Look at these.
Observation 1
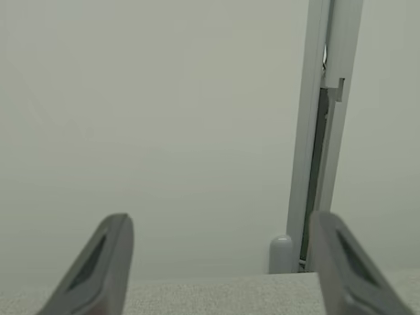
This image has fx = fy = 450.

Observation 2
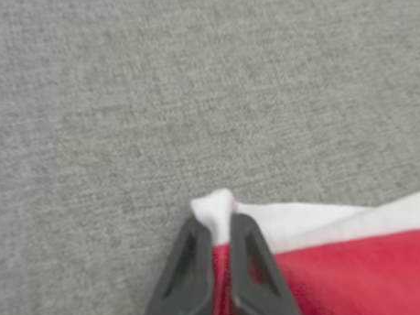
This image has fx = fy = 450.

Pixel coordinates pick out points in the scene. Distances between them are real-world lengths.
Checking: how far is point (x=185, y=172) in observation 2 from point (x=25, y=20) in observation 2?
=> 2.4 inches
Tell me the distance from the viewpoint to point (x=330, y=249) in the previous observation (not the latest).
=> 3.5 inches
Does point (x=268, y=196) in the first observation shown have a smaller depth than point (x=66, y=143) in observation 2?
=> no
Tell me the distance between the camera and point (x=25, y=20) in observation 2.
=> 4.8 inches
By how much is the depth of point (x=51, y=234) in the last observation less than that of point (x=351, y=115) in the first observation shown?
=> 22.8 inches
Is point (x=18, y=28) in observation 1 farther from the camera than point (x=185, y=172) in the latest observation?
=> yes
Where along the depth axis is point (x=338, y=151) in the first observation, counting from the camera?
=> 27.3 inches
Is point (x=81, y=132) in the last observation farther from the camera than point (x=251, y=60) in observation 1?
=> no
